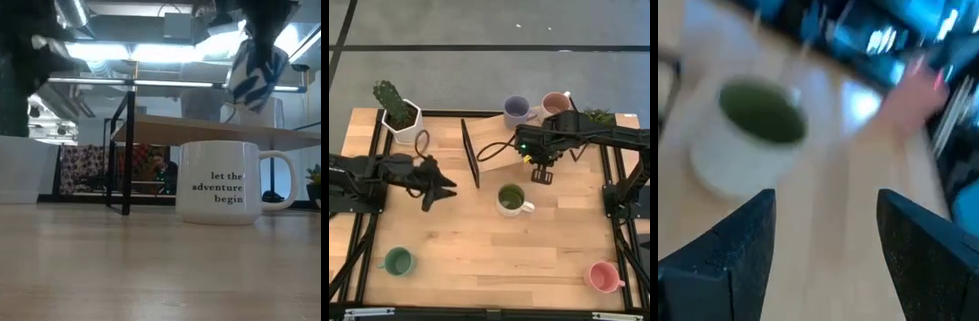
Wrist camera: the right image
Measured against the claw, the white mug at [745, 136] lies left.
